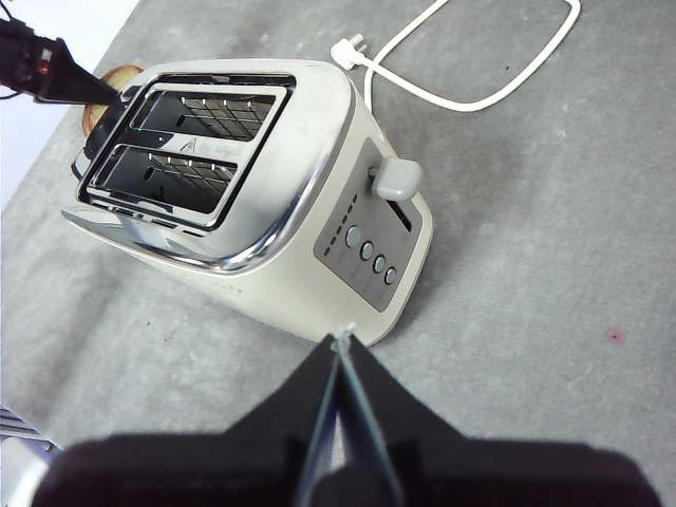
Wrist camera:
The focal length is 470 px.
Prompt: the camera and pixel (317, 32) less than 30 cm apart? (yes/no)
Response: no

Prompt: Looking at this photo, would you say pixel (148, 104) is nearer to the camera than pixel (344, 223)? (yes/no)
Response: no

Prompt: Which is closest to the camera between pixel (589, 218) and pixel (656, 432)? Answer in a sentence.
Response: Pixel (656, 432) is nearer the lens.

Prompt: Let me know whether pixel (292, 163) is farther from the camera than 40 cm. (yes/no)
Response: no

